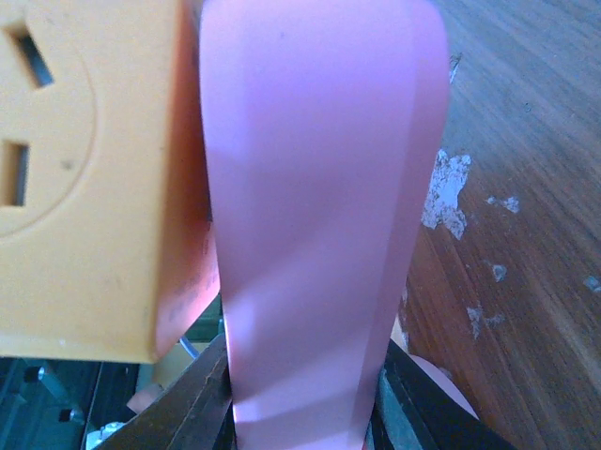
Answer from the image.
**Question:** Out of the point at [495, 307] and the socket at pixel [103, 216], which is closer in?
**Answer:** The socket at pixel [103, 216].

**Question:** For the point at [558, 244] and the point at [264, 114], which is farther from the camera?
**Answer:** The point at [558, 244].

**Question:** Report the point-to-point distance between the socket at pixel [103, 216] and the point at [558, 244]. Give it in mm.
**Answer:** 88mm.

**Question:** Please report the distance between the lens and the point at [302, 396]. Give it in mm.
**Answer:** 72mm.

